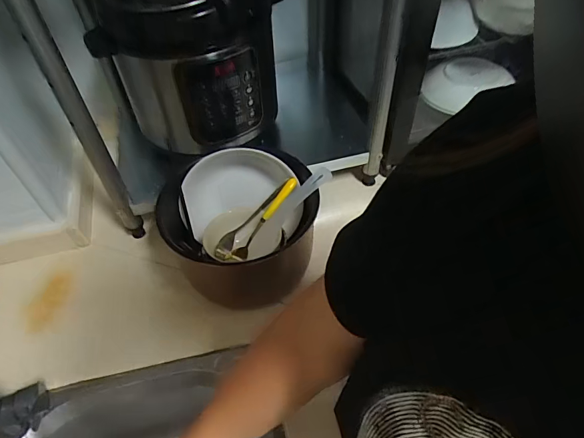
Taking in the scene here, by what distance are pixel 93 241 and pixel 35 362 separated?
0.227 meters

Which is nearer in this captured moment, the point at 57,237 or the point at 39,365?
the point at 39,365

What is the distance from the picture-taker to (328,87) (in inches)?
40.16

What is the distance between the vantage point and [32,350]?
644 millimetres

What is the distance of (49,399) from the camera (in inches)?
21.63

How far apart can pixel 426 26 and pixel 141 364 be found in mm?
711

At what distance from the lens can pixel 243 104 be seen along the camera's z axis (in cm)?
66.7

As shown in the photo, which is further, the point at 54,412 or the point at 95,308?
the point at 95,308

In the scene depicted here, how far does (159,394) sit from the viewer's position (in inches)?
23.63

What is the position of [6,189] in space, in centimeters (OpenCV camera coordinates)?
(-47.5, -4.8, 63.2)

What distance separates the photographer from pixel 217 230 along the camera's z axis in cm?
62.1

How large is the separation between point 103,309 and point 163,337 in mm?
121

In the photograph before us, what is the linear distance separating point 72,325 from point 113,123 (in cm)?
46.1

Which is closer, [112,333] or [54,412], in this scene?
[54,412]

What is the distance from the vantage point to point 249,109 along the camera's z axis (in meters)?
0.684

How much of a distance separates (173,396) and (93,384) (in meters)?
0.119

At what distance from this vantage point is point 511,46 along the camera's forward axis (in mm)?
816

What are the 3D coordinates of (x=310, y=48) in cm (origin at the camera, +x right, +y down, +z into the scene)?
(3.9, -38.2, 89.9)

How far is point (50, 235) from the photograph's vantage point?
0.717m

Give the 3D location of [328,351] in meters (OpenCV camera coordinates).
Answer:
(0.031, 0.114, 0.348)

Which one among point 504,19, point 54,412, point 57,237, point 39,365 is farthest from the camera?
point 504,19

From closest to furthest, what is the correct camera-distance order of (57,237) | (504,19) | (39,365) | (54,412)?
(54,412)
(39,365)
(57,237)
(504,19)

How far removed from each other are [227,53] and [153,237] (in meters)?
0.351
